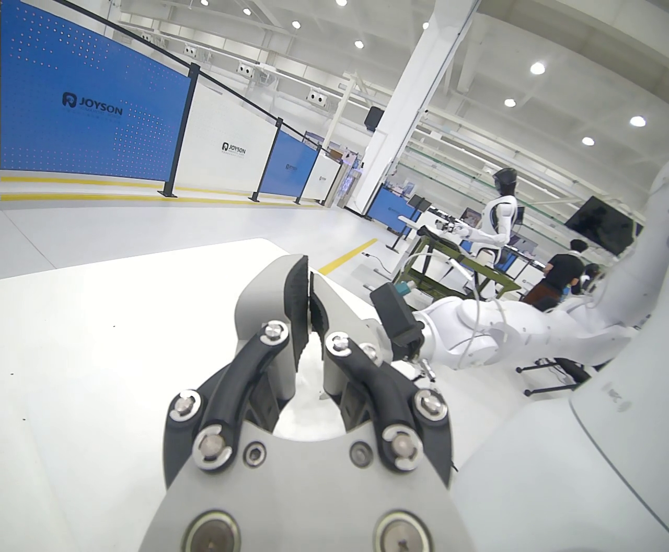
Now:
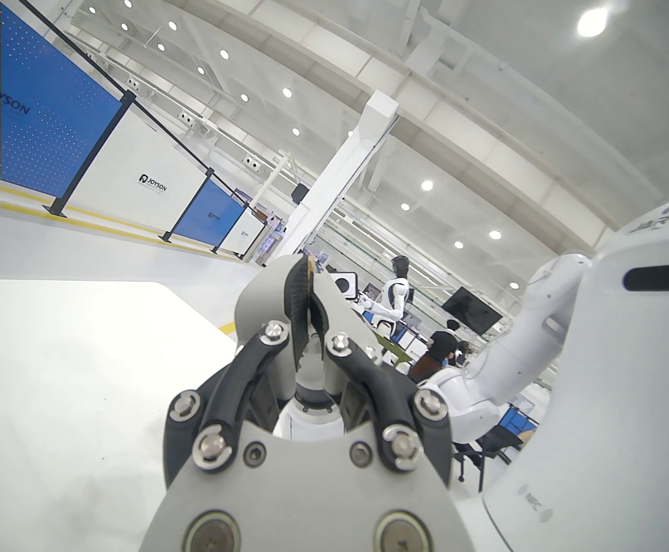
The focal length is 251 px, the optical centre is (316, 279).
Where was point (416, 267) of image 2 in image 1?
[530, 179]
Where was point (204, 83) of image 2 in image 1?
[253, 25]
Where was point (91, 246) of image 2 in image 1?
[201, 217]
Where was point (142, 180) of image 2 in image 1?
[224, 148]
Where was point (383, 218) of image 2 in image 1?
[480, 123]
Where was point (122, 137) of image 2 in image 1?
[199, 111]
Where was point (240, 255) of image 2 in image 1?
[321, 201]
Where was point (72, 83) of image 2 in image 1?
[146, 73]
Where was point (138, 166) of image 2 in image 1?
[218, 135]
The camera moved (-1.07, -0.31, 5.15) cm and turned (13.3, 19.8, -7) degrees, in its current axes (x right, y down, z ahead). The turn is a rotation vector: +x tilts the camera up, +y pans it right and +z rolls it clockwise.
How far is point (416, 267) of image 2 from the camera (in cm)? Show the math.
Match in image 1: (530, 179)
Lens distortion: too large to triangulate
Depth by eye ~ 615.4 cm
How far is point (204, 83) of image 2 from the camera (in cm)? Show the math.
Match in image 1: (253, 25)
Lens distortion: too large to triangulate
Depth by eye ~ 578.0 cm
